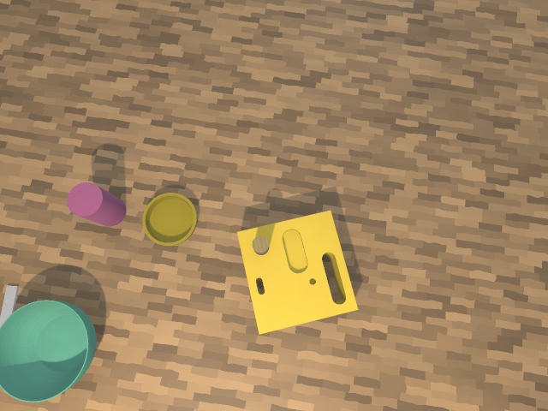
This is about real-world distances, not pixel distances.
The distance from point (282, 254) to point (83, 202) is 21cm.
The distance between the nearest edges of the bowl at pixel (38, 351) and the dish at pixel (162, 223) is 10cm.
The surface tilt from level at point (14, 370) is 72 deg.
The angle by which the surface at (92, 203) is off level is 0 deg.
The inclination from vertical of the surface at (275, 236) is 90 deg.
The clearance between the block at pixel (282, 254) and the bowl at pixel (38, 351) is 16cm.
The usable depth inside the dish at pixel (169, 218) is 1cm.
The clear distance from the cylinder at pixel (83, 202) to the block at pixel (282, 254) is 14cm.
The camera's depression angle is 77 deg.
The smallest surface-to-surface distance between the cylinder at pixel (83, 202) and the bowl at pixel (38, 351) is 9cm.
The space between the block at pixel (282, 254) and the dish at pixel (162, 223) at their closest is 5cm.
